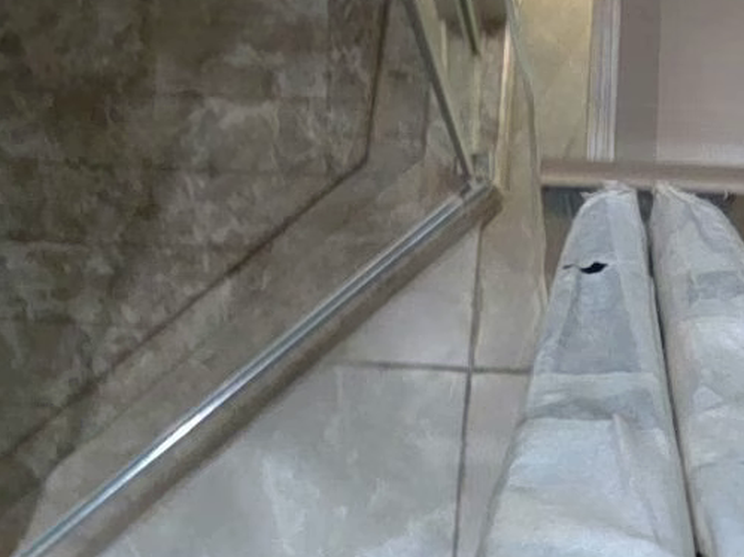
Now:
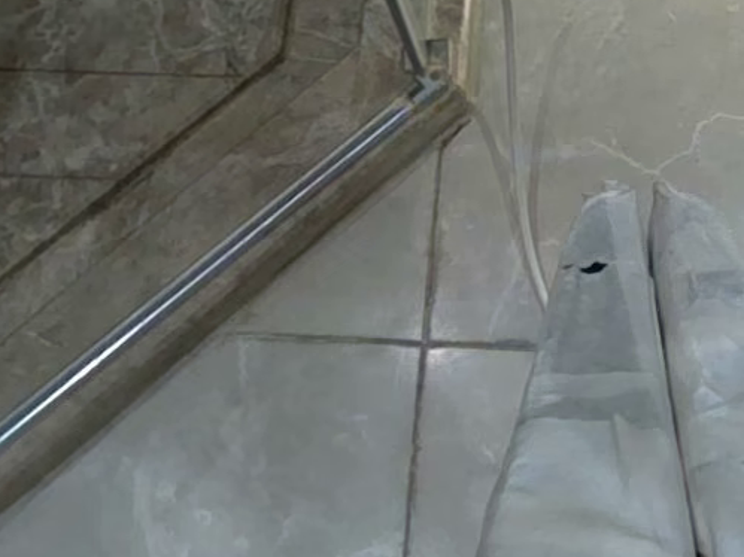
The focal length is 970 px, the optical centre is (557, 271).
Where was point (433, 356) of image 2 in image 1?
[476, 379]
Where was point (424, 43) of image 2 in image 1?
[471, 156]
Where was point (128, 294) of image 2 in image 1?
[262, 334]
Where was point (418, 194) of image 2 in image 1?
[465, 262]
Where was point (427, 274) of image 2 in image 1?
[471, 320]
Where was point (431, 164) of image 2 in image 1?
[474, 240]
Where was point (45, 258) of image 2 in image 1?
[199, 307]
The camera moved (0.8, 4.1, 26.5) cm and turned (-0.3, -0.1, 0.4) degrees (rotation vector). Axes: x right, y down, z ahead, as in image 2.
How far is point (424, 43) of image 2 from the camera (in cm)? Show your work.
Same point in image 1: (471, 156)
Lens distortion: small
Without the rotation = (471, 156) rotated by (0.3, 0.1, -0.4) degrees = (472, 151)
Disparity in y = 151 - 43 = 108 px
Pixels from centre = 151 - 271 = -120 px
Depth = (focal length * move down - pixels from centre * move ahead) / disparity = (970 * 4.1 - (-120) * 26.5) / 108 = (3977 - (-3180)) / 108 = 7157 / 108 = 66.3 cm
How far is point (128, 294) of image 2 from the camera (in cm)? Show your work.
Same point in image 1: (262, 334)
Lens distortion: small
Without the rotation = (262, 334) rotated by (0.3, 0.1, -0.4) degrees = (264, 331)
Disparity in x = 264 - 128 = 136 px
Pixels from centre = 264 - 557 = -293 px
Depth = (focal length * move right - pixels from centre * move ahead) / disparity = (970 * 0.8 - (-293) * 26.5) / 136 = (776 - (-7764.5)) / 136 = 8540.5 / 136 = 62.8 cm
